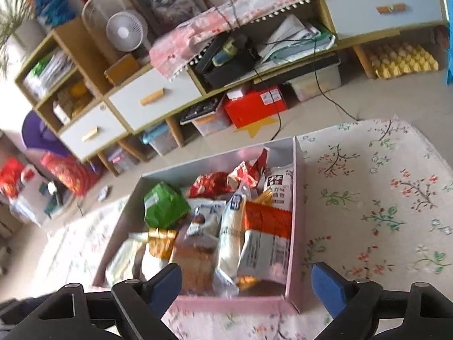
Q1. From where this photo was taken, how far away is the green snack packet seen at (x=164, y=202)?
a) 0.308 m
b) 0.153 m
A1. a

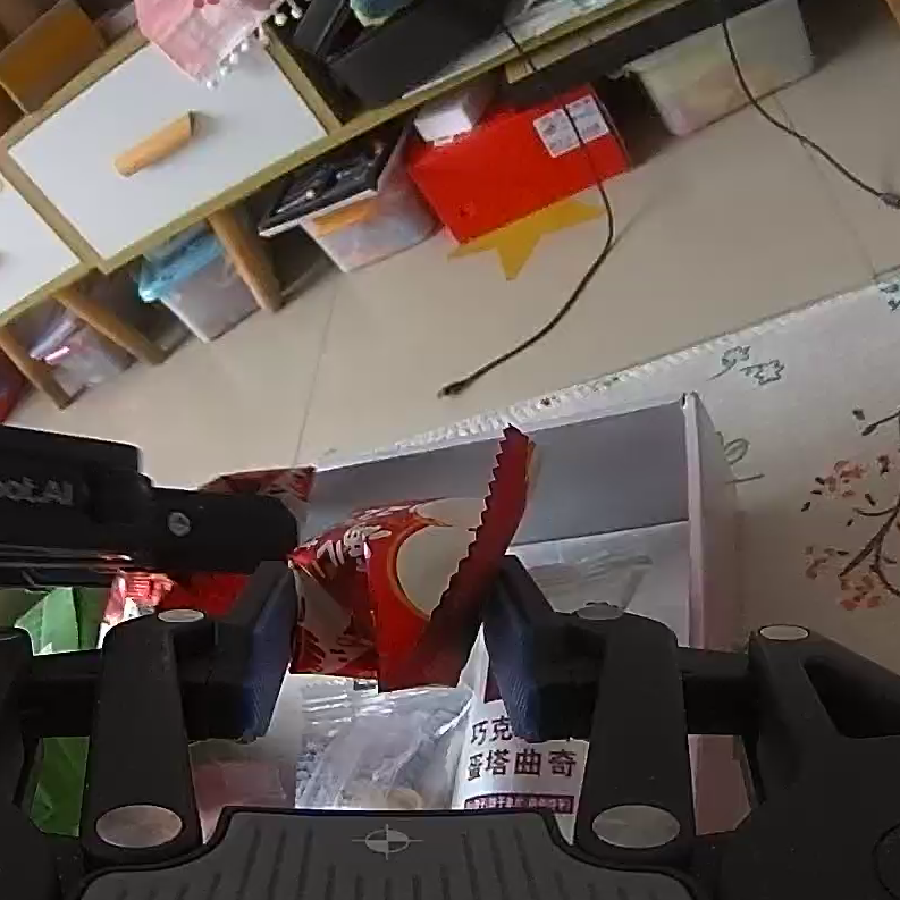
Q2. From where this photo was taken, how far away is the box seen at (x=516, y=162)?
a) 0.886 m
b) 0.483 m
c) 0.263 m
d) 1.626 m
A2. a

